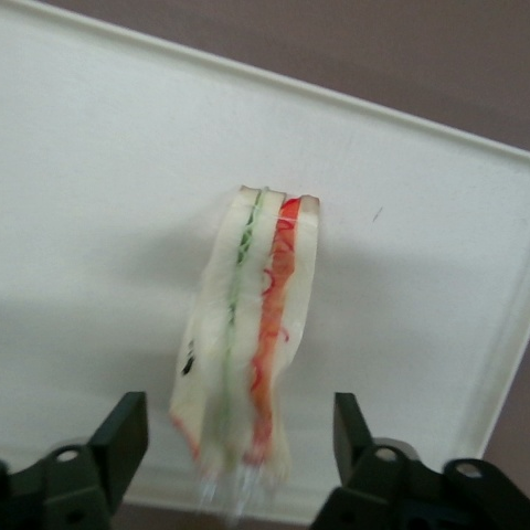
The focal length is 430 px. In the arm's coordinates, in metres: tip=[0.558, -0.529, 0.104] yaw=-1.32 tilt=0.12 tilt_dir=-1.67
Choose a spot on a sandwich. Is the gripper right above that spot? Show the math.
Sandwich: at (244, 343)
Going straight down, the gripper lands at: (240, 382)
Error right in the image ~ 0.002 m
Error up in the image ~ 0.015 m
Image right, in the arm's axes = (cos(yaw), sin(yaw)) = (cos(-1.32), sin(-1.32)) = (0.248, -0.969)
Image up, in the arm's axes = (-sin(yaw), cos(yaw)) = (0.969, 0.248)
Move = error right * image right + error up * image up = 0.002 * (0.248, -0.969) + 0.015 * (0.969, 0.248) = (0.015, 0.002) m
Target = tip + move = (0.558, -0.529) + (0.015, 0.002) = (0.573, -0.527) m
Length of the move = sqrt(0.015**2 + 0.002**2) = 0.015 m
Lined up (within 0.02 m)? 0.015 < 0.02, so yes
